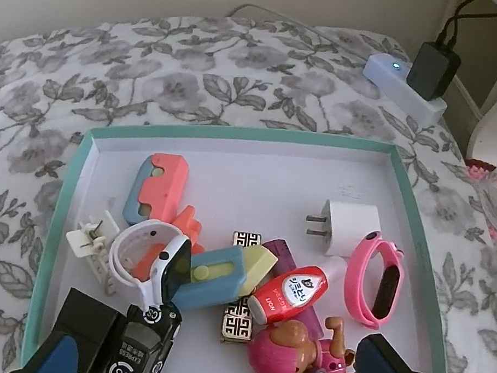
> To slide the black toy car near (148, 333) away from the red bottle near (294, 291), which way should I push it, right or left, from the camera's view?
left
> If a bug swapped left and right in a detector, which object would it wrongly call the left one, the red bottle near (294, 291) or the black toy car?
the red bottle
